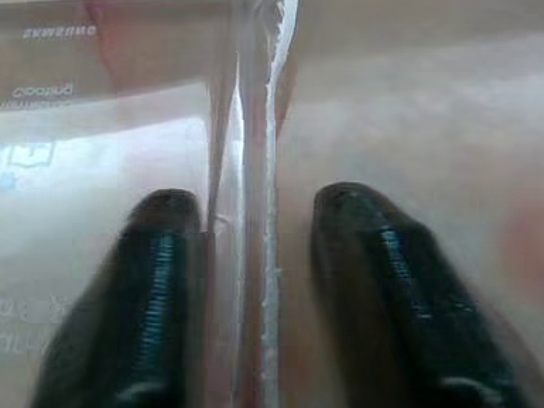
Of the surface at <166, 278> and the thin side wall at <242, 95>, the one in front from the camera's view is the surface at <166, 278>.
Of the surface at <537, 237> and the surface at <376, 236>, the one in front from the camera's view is the surface at <376, 236>.
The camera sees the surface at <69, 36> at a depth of 13.6 centimeters.
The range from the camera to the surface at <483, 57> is 12.8 centimeters.
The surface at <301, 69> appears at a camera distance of 12.6 centimeters.
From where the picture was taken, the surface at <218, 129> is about 12.1 centimeters away.
